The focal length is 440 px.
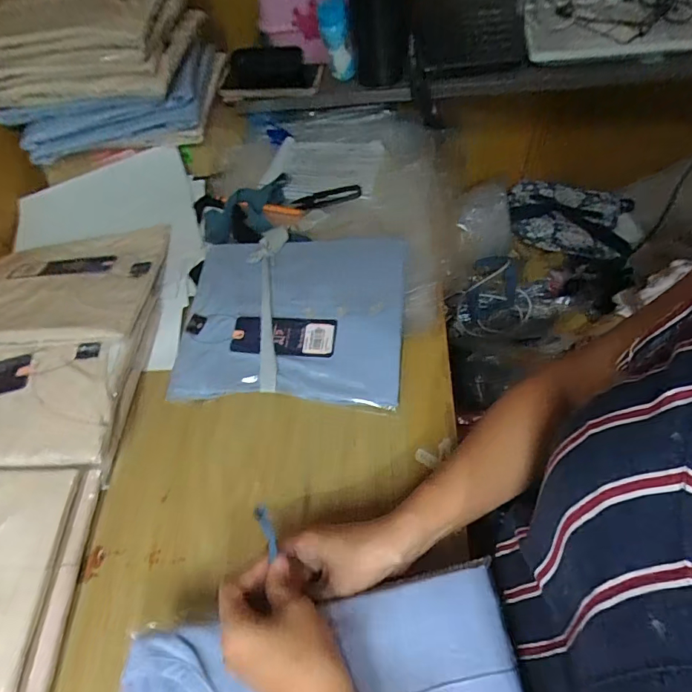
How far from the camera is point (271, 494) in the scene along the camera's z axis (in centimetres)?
42.7

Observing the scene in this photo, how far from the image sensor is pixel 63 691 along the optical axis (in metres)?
0.356

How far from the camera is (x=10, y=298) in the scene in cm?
50.2

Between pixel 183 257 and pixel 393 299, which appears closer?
pixel 393 299

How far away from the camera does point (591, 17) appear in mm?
629

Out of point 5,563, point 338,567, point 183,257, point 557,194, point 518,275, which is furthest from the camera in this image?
point 557,194

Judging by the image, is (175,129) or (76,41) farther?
(175,129)

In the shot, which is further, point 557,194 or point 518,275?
point 557,194

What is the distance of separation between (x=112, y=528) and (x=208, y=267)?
1.040 feet

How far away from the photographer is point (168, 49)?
57.0cm

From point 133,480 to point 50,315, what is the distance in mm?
201

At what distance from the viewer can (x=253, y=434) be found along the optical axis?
44.7 cm

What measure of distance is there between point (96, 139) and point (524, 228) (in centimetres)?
83.5

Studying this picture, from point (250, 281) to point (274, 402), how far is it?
6.36 inches

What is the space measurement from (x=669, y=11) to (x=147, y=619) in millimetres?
965

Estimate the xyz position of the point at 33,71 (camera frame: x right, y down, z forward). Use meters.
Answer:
(-0.406, -0.357, 0.568)

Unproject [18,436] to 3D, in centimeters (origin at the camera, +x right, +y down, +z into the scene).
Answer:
(-32.0, 8.8, 42.5)

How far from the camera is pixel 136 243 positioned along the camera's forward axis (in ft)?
1.912

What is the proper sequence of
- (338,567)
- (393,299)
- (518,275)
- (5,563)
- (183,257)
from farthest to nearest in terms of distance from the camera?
1. (518,275)
2. (183,257)
3. (393,299)
4. (5,563)
5. (338,567)

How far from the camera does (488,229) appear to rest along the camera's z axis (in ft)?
2.972

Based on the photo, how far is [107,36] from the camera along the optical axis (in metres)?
0.518

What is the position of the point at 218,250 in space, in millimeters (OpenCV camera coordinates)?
(-167, -125, 572)

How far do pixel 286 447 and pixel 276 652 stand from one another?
206mm
